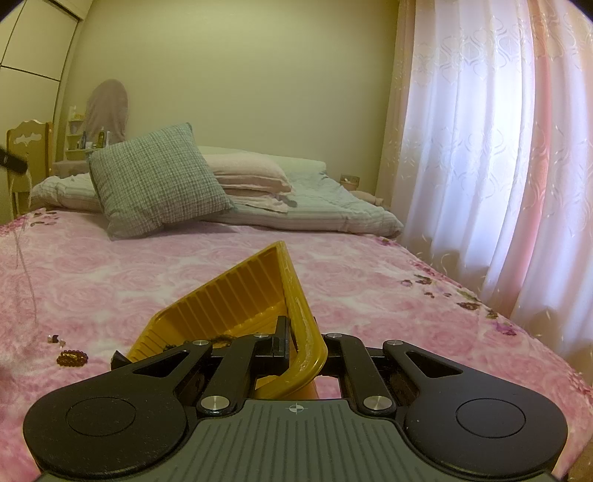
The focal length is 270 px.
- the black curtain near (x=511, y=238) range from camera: black curtain not visible
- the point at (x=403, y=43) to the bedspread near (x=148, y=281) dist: 246.2 cm
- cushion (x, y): (x=155, y=182)
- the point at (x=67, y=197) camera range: 79.2 cm
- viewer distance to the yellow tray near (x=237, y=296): 34.1 cm
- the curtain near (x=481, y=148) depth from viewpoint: 114.0 cm
